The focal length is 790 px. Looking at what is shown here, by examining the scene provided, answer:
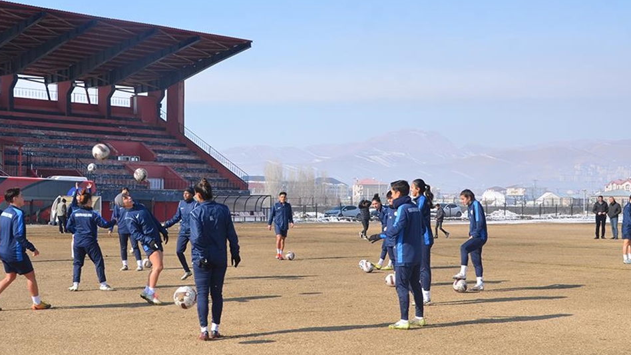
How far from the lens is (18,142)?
5471 cm

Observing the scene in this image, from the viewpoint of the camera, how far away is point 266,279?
57.9ft

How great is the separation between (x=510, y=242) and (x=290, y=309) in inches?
924

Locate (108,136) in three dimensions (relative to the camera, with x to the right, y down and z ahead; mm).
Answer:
(-16829, -3304, 64453)

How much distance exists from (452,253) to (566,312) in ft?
45.1

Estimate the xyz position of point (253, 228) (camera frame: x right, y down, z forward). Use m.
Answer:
(-3.87, 3.19, 49.13)

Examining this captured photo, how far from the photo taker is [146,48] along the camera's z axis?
206ft

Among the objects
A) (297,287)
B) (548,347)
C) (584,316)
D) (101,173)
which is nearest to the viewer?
(548,347)

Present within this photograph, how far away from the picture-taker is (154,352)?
9.41 metres

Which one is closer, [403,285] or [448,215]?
[403,285]

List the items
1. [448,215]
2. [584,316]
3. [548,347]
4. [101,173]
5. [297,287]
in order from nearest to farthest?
[548,347] → [584,316] → [297,287] → [101,173] → [448,215]

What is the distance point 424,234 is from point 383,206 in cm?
764

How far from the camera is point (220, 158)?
227 ft

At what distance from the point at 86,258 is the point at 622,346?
17.1 metres

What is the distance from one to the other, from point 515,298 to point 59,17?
46636 mm

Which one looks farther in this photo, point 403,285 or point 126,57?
point 126,57

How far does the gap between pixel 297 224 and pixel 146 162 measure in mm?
13704

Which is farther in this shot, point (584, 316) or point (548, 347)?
point (584, 316)

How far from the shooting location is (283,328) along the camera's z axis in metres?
11.1

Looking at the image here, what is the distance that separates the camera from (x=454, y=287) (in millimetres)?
15128

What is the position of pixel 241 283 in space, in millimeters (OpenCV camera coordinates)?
(-1567, 2255, 16816)

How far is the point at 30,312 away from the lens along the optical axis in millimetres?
12565

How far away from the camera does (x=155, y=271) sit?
13421 millimetres
